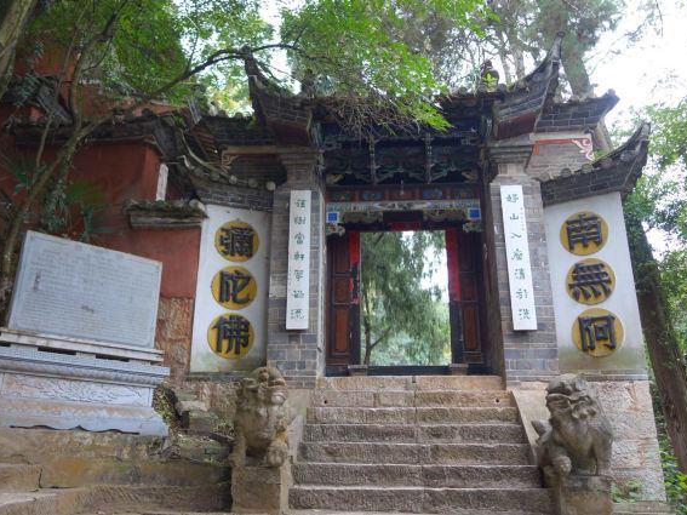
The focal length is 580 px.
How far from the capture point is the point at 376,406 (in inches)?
233

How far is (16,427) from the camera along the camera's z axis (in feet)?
13.2

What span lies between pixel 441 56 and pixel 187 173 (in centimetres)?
591

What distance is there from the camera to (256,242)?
729cm

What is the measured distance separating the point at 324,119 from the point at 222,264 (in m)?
2.18

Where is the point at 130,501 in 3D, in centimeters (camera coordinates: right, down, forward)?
(-149, 170, 406)

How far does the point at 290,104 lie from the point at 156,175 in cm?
231

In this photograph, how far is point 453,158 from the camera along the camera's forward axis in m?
7.74

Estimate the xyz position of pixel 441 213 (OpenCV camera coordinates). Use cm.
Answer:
(134, -60, 792)

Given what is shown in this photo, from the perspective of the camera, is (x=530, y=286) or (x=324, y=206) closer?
(x=530, y=286)

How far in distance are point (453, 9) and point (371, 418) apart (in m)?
4.01

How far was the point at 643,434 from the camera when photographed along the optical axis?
591 cm

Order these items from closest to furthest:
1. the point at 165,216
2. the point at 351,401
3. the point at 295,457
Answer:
the point at 295,457 → the point at 351,401 → the point at 165,216

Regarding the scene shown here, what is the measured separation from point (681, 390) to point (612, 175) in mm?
3010

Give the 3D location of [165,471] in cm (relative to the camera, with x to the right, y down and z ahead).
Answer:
(-133, 160, 432)

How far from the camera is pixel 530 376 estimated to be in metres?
6.21

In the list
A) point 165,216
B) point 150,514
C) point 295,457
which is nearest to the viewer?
point 150,514

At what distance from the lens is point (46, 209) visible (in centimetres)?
616

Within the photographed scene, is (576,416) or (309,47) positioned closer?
(576,416)

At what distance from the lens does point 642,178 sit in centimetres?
917

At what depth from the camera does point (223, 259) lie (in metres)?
7.14

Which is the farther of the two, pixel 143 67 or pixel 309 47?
pixel 143 67

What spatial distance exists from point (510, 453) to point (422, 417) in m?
0.95
